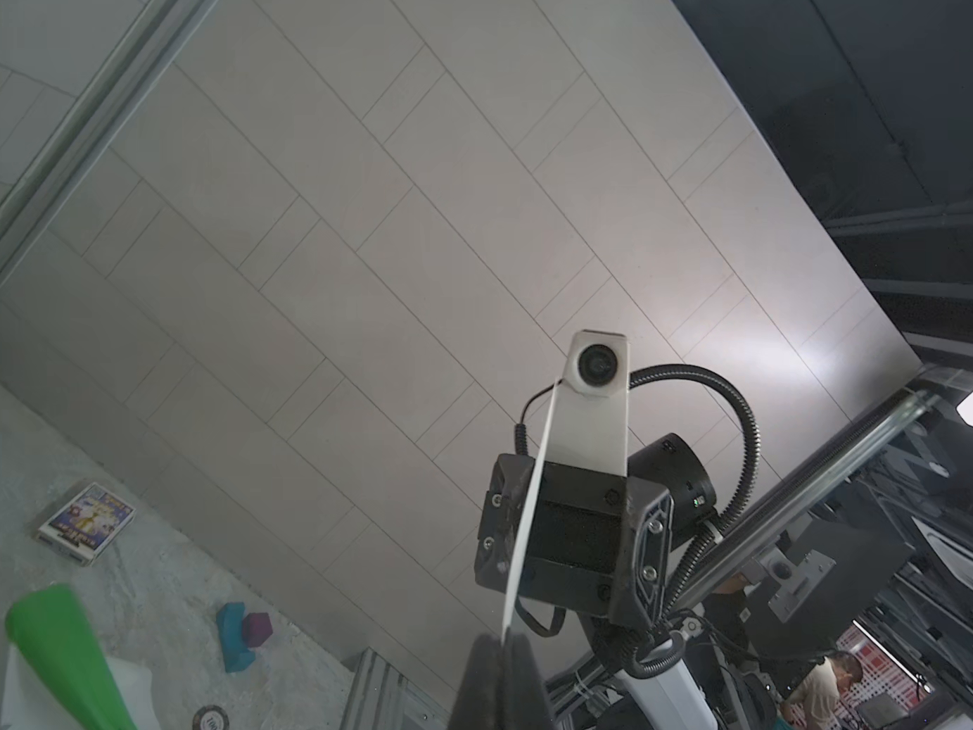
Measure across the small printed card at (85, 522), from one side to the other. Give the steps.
Real size ≈ 6.3 cm
Opposite edges: (65, 504), (108, 543)
Apparent size = √((108 − 65)² + (543 − 504)²) = 58 px
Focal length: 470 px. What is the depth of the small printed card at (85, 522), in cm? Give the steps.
Depth = focal length × real size / apparent size = 470 × 6.3 / 58 = 51.1 cm
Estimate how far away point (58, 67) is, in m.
0.494
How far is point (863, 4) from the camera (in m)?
1.761
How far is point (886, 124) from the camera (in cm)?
202.4
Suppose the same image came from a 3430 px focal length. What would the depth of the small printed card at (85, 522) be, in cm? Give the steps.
Depth = focal length × real size / apparent size = 3430 × 6.3 / 58 = 372.6 cm
